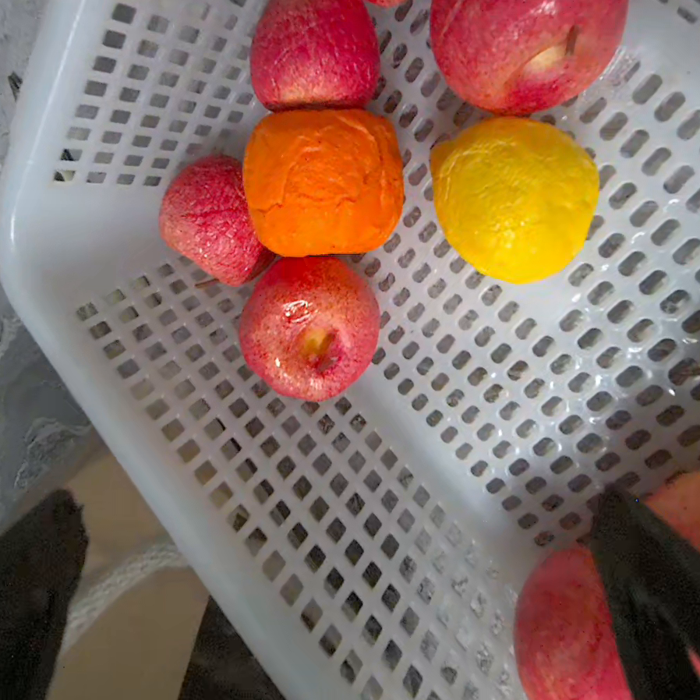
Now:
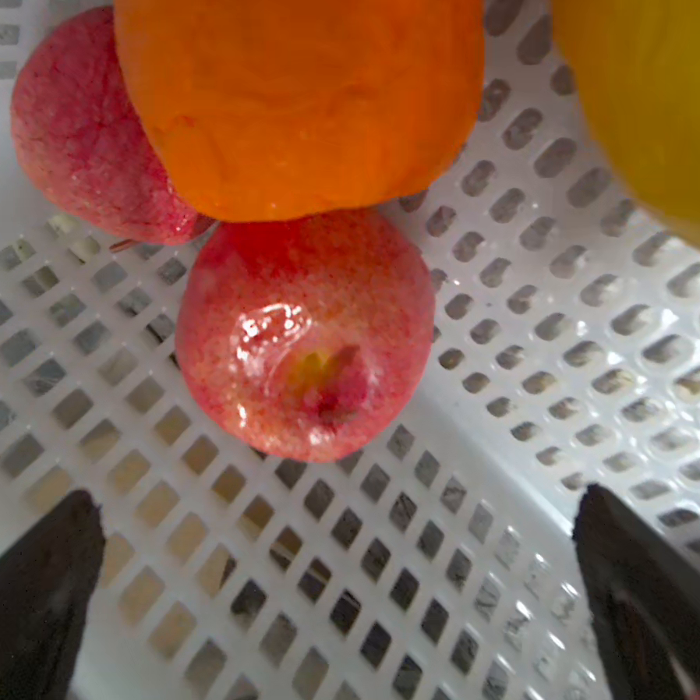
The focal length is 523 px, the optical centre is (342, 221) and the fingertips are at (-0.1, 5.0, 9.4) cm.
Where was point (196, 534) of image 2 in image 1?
[235, 449]
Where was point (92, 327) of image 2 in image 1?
[181, 329]
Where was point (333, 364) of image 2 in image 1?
[325, 340]
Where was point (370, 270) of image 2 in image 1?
[347, 290]
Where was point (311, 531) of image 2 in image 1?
[301, 461]
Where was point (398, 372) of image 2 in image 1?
[358, 347]
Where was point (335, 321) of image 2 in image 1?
[329, 313]
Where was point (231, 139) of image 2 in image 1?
[296, 214]
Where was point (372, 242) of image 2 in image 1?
[349, 278]
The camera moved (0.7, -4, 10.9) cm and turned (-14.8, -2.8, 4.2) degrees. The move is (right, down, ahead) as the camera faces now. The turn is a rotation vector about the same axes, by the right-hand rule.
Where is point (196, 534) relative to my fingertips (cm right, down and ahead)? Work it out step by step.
Same point in image 1: (235, 449)
Lens distortion: small
Corrected for the turn = (235, 449) rotated by (14.8, 2.8, -4.2) degrees = (279, 306)
Disparity in y = 306 - 534 = -228 px
Pixels from centre = 306 - 221 = 85 px
Depth = (focal length * move down - pixels from centre * move ahead) / disparity = (523 * (-4) - 85 * 10.9) / (-228) = (-2092 - 926.5) / (-228) = -3018.5 / (-228) = 13.2 cm
Right of the camera ~ -3.7 cm
Down from the camera ~ 7.4 cm
Offset = (right, down, depth) - fingertips = (-3.7, 7.4, 13.2) - (-0.1, 5.0, 9.4) = (-3.6, 2.4, 3.8) cm
Would the fingertips close on that exact spot? no
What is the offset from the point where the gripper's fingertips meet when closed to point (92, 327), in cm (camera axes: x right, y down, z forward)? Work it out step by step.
Same point in image 1: (181, 329)
Lens distortion: small
Corrected for the turn = (181, 329) rotated by (14.8, 2.8, -4.2) degrees = (215, 202)
Disparity in y = 202 - 327 = -125 px
Pixels from centre = 202 - 221 = -19 px
Depth = (focal length * move down - pixels from centre * move ahead) / disparity = (523 * (-4) - (-19) * 10.9) / (-125) = (-2092 - (-207.1)) / (-125) = -1884.9 / (-125) = 15.1 cm
Right of the camera ~ -7.2 cm
Down from the camera ~ 2.8 cm
Offset = (right, down, depth) - fingertips = (-7.2, 2.8, 15.1) - (-0.1, 5.0, 9.4) = (-7.1, -2.2, 5.7) cm
Would the fingertips close on that exact spot? no
